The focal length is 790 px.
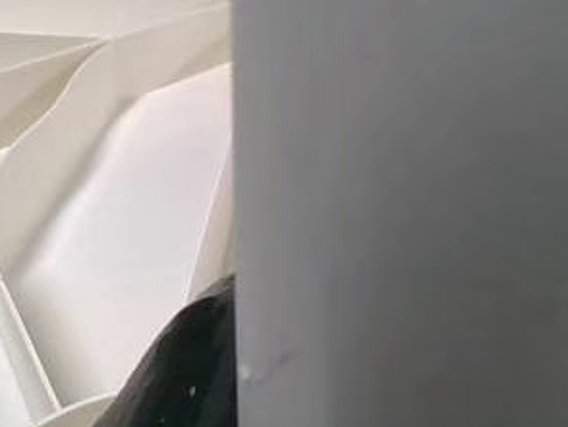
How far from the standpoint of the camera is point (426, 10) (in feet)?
0.158

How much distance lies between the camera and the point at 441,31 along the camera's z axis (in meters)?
0.048

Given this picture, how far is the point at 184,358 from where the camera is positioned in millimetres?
68

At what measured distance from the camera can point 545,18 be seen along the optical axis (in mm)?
47

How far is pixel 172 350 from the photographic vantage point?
6.9cm

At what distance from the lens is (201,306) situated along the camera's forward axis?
0.073 metres

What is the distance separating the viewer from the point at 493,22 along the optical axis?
0.155ft

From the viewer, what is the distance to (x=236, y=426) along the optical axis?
0.062 m

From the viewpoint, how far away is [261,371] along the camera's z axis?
0.059m
